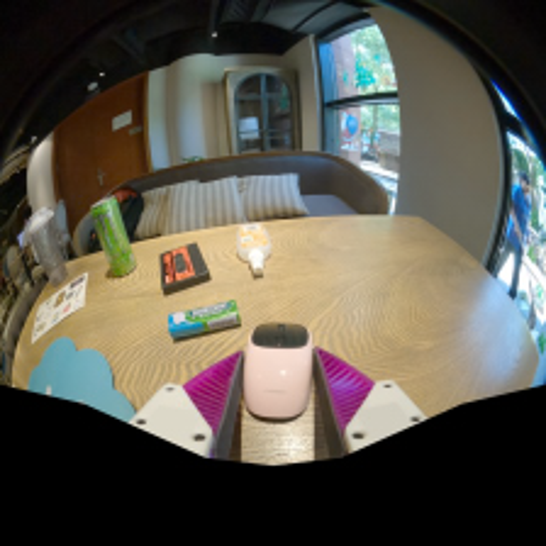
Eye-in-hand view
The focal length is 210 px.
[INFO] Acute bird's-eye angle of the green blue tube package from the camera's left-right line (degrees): 18 degrees
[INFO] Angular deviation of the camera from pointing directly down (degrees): 55 degrees
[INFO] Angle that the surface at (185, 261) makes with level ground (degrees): 2 degrees
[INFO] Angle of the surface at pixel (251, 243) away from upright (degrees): 88 degrees
